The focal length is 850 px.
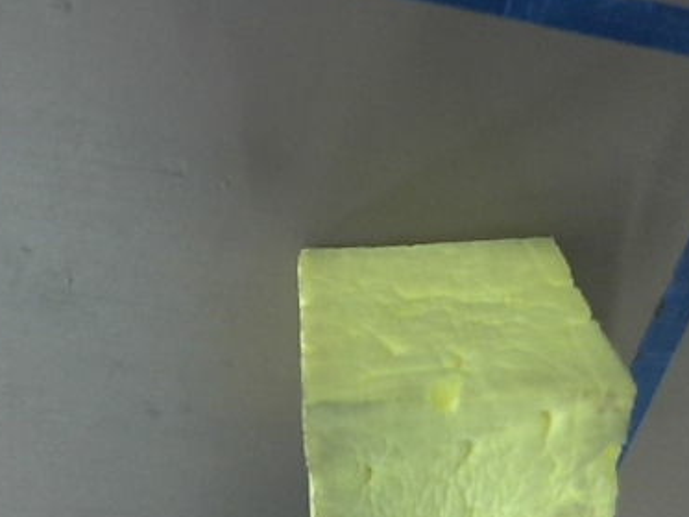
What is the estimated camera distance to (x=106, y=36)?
177mm

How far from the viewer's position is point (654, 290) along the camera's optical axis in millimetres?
216

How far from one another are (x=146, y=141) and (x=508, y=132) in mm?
81

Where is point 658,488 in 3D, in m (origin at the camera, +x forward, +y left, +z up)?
(0.248, -0.089, -0.065)

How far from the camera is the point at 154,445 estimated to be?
229mm

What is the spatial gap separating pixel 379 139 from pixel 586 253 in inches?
2.34

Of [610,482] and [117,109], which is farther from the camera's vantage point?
[117,109]

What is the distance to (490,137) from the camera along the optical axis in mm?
194

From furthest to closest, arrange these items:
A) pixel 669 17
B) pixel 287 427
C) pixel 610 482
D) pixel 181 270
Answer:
pixel 287 427, pixel 181 270, pixel 669 17, pixel 610 482

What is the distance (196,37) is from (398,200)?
0.059 meters

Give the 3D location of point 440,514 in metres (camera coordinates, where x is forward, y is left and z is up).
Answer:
(0.160, -0.018, -0.048)

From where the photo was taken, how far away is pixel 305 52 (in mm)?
182

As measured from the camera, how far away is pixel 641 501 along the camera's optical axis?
0.819 ft

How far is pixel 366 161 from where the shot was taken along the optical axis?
195mm

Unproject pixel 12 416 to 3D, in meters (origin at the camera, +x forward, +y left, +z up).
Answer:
(0.221, 0.087, -0.042)

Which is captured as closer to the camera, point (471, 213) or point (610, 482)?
point (610, 482)

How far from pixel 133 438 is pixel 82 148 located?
0.083 m

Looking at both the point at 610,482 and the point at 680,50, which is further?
the point at 680,50

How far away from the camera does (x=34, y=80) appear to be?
0.592ft

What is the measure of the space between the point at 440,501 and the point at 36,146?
0.115 m

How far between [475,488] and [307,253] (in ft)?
0.216

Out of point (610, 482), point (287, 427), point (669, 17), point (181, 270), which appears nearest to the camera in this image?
point (610, 482)

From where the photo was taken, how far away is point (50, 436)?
0.740 feet
